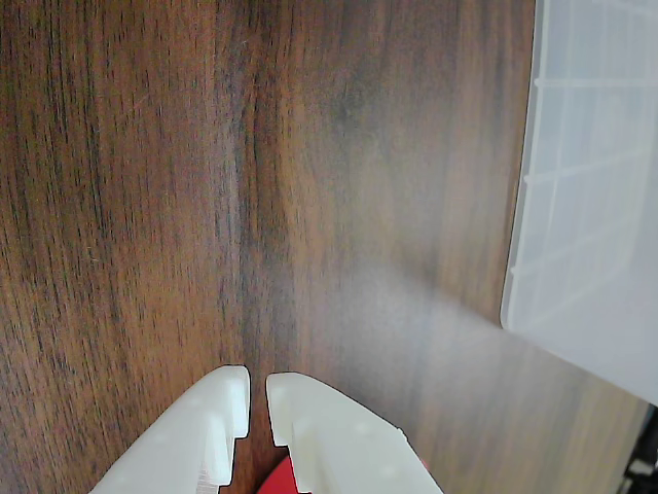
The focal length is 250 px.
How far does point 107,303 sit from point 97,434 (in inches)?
3.09

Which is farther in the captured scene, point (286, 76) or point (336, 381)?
point (336, 381)

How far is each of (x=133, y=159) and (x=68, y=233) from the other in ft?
0.142

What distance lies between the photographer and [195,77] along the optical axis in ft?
0.375

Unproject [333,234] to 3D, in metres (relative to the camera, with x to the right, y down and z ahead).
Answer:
(0.007, -0.008, 0.156)

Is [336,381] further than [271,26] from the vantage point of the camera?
Yes

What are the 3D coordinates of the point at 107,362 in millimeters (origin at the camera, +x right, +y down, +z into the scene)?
(-109, 59, 128)

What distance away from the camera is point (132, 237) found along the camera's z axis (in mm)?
119

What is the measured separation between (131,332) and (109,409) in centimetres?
4.7

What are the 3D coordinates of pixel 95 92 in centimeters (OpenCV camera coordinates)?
(-9.4, -6.4, 10.3)

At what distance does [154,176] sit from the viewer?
0.117 meters

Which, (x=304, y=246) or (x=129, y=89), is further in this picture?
(x=304, y=246)

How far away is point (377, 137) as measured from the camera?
0.498 feet

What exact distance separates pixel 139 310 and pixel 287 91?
0.134 metres

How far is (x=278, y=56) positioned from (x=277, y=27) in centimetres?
1.2

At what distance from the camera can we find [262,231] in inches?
5.54

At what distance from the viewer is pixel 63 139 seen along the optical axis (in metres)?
0.103

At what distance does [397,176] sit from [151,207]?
0.138 m

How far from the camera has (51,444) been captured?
0.422 feet

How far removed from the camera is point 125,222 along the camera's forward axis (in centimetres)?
11.7

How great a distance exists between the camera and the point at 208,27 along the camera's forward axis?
0.112 meters
